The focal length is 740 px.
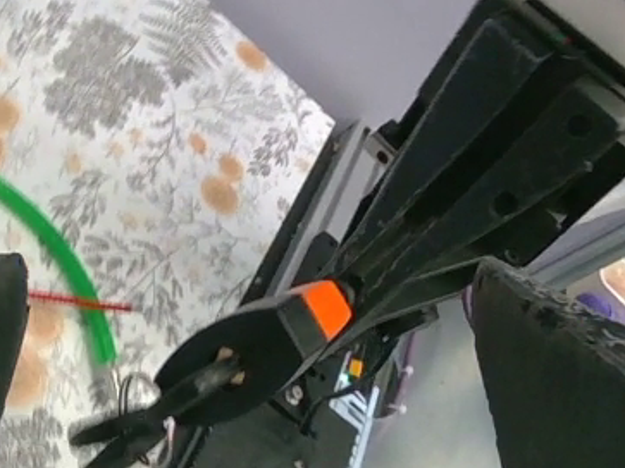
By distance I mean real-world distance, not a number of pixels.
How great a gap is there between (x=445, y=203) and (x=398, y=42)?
602 millimetres

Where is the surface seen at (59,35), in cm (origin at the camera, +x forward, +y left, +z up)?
(62.4, 22.3, 17.5)

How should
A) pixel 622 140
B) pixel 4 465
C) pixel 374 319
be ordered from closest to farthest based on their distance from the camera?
pixel 622 140
pixel 374 319
pixel 4 465

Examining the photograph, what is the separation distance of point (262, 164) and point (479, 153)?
1.621 ft

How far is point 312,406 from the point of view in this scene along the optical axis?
597 millimetres

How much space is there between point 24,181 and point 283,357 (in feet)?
1.33

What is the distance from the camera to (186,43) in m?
0.74

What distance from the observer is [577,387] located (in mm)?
105

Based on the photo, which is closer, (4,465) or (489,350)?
(489,350)

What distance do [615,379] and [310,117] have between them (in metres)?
0.74

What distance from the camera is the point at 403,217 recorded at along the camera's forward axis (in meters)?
0.24

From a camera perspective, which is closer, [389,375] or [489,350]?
[489,350]

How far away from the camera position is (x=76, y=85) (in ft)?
2.00

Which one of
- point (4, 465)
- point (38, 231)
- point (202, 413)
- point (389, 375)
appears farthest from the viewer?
point (389, 375)

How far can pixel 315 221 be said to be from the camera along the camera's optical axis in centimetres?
73.3

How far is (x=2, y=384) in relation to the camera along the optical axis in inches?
5.33

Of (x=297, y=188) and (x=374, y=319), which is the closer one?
(x=374, y=319)

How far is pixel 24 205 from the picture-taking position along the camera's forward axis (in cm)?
50.7

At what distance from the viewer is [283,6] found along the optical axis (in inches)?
32.39

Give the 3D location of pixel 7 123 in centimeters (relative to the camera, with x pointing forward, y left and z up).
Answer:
(54.3, 23.3, 8.5)

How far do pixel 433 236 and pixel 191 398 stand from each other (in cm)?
10.2

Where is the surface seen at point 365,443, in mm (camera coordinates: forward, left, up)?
(626, -42, -170)

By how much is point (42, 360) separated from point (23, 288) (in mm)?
354
